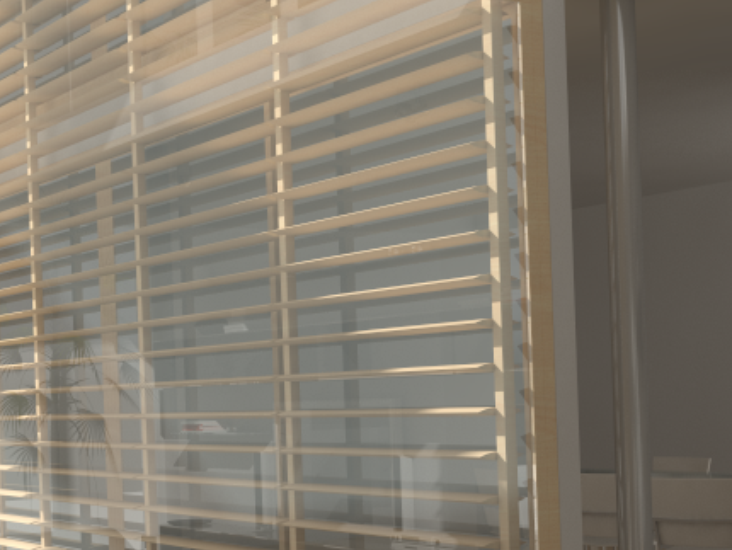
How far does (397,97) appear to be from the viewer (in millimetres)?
5018

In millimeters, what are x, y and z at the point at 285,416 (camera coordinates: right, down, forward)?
(-250, 438, 4668)

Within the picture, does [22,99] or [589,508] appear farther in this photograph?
[589,508]

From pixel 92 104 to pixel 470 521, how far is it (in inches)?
73.5

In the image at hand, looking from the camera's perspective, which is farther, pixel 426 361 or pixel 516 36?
pixel 516 36

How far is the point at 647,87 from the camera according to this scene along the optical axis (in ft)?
24.8

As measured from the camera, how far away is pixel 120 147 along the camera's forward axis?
442 centimetres

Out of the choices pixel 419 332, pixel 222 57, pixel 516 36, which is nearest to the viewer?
pixel 222 57

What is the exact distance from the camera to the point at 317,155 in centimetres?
482

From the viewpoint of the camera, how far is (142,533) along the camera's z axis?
171 inches

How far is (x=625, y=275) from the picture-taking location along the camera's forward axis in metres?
5.48

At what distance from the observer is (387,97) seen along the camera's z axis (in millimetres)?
4990

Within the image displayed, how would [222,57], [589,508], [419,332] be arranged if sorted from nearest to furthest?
[222,57]
[419,332]
[589,508]

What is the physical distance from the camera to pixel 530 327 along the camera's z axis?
207 inches

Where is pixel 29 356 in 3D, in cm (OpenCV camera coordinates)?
(-95, 23, 420)

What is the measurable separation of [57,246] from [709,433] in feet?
26.1

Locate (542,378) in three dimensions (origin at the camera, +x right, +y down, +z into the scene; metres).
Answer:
(0.60, 0.36, 5.27)

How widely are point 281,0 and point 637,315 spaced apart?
1717 mm

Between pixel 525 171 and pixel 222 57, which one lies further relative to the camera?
pixel 525 171

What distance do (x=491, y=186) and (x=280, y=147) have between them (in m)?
0.84

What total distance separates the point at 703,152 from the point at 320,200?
5.49 metres

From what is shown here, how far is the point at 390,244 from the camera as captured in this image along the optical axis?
4.95m

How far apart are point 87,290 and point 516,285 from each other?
160 cm
